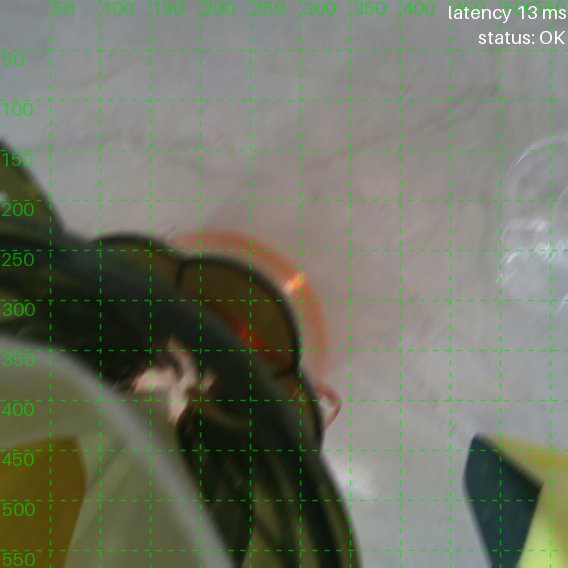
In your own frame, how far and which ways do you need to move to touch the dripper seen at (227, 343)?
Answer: 0.2 in to the left, 1.7 in up and 0.9 in back.
